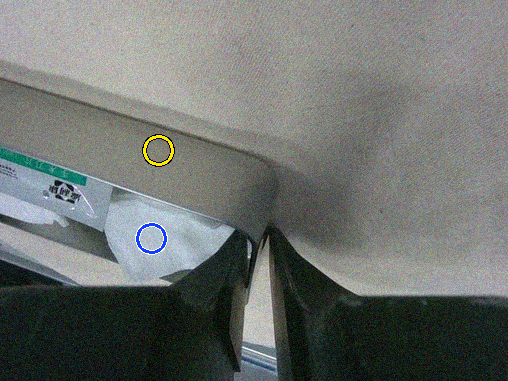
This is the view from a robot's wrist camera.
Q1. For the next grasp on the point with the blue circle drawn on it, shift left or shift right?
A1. Left

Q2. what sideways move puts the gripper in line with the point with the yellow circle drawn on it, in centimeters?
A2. 3.4 centimeters to the left

